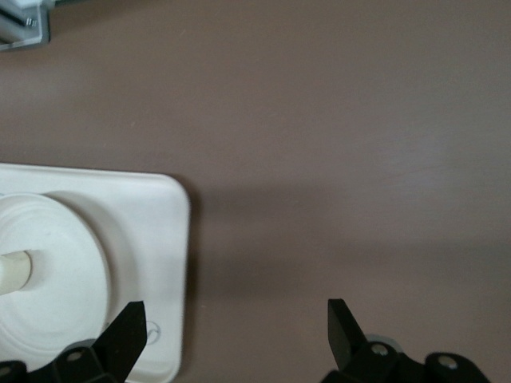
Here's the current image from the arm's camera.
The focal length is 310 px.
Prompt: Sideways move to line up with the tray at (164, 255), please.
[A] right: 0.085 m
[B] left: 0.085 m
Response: B

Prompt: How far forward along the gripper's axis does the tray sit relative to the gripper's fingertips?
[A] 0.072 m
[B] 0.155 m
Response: B

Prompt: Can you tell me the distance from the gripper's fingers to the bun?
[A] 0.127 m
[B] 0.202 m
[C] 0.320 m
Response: C

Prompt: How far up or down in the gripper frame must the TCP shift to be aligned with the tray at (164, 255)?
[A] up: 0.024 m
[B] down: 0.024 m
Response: B

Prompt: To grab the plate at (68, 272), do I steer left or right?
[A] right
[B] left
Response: B

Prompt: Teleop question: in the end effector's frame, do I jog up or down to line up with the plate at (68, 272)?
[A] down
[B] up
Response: A

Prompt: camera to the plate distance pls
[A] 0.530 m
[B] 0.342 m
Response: B

